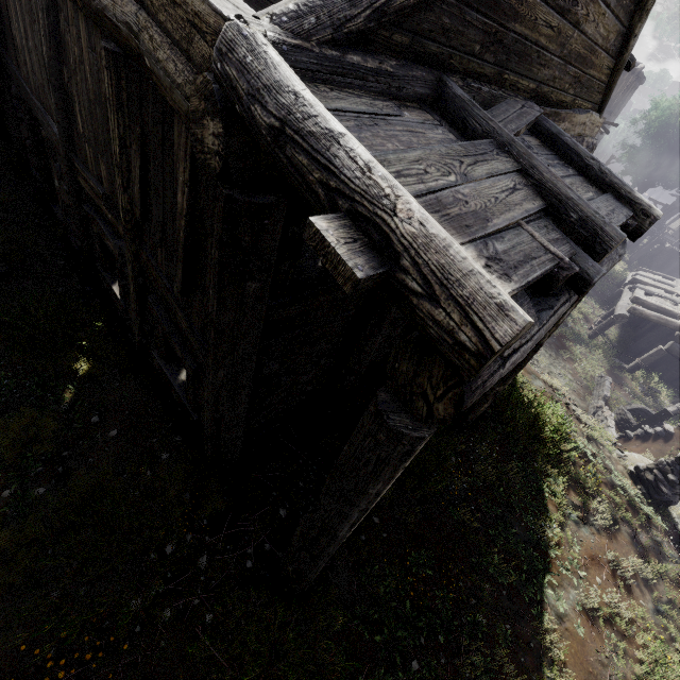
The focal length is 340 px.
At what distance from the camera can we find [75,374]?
5.82m

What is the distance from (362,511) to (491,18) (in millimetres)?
4719

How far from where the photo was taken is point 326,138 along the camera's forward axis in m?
1.81

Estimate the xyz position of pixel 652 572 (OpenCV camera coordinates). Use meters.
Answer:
(5.88, 4.36, 6.39)

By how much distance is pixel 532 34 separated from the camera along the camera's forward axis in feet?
12.7

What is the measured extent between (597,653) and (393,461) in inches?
239

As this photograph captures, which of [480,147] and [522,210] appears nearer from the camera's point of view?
[522,210]

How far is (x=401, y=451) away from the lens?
2201 mm

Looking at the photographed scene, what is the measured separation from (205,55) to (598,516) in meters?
9.44

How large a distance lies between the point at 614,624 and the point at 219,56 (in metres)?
8.93

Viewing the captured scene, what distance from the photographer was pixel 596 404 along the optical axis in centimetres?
1312

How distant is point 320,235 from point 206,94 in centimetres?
149

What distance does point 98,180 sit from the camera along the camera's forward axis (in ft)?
17.1

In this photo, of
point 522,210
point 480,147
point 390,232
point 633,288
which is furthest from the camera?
point 633,288

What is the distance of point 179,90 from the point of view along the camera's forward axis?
101 inches

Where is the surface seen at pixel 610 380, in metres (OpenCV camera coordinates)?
(11.22, 1.70, 14.10)

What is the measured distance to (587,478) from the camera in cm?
743

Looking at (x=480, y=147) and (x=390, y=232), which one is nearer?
(x=390, y=232)

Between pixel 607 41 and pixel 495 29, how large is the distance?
10.3 feet

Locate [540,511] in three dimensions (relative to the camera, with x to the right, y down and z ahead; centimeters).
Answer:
(388, 332, 659)

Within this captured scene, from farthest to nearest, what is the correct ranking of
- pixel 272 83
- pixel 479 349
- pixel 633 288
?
pixel 633 288, pixel 272 83, pixel 479 349

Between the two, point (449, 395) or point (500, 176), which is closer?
point (449, 395)

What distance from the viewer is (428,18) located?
2861 millimetres
